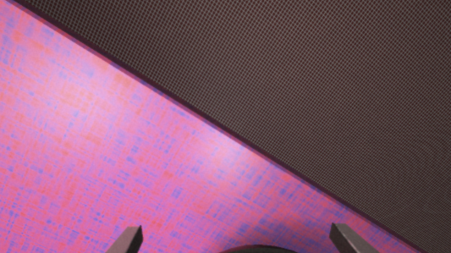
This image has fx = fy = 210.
I need to center on the point at (23,162). Shift left or right?
Left.
I need to center on the point at (29,74). Shift left or right?
Left.
I need to center on the point at (90,155). Shift left or right?
Left.
how far forward along the gripper's axis is the point at (29,74) relative to the finger tips
Use mm. No need to be exact.
Approximately 53mm.
Along the approach direction, how far is the point at (23,162) past the fingertips in mm? No need to be exact.
Approximately 51mm.
How much distance separates the camera from the point at (90,155) in mm? No need to be exact.
Approximately 145mm.
